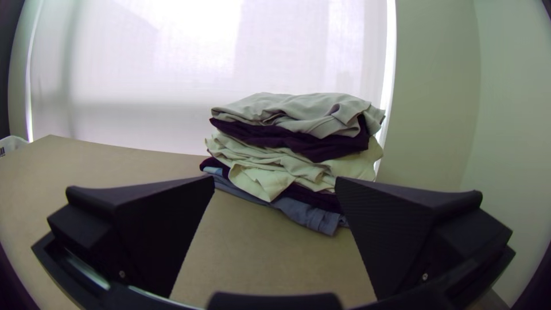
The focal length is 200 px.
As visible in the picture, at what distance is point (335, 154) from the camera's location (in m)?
0.278

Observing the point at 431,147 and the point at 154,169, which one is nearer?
the point at 154,169

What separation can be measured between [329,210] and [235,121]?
0.747 ft

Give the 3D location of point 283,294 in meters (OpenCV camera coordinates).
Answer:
(0.008, 0.178, 0.162)

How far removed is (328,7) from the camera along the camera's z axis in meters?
0.559

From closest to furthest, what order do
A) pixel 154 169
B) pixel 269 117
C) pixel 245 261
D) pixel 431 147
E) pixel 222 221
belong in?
pixel 245 261 → pixel 222 221 → pixel 269 117 → pixel 154 169 → pixel 431 147

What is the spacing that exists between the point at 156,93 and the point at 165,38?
0.182m

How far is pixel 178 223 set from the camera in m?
0.066

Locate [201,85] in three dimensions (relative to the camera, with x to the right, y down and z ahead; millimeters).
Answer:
(-229, -141, 563)

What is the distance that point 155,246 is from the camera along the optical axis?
5.0cm

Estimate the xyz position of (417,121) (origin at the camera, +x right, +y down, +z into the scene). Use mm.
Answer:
(488, -34, 552)

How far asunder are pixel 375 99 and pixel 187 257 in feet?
2.359

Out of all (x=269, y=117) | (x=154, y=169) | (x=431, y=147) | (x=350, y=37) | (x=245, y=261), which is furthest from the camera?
(x=350, y=37)

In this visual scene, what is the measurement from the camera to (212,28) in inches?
20.88

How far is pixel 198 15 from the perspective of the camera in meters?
0.513

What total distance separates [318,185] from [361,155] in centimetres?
8.3

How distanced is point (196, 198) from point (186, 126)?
556mm

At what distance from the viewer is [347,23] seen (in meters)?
0.580

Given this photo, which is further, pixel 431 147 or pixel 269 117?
pixel 431 147

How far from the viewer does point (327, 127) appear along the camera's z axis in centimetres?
27.2

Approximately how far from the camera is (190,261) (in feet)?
0.617

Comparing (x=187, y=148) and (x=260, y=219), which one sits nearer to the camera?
(x=260, y=219)

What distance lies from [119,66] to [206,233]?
0.638 meters
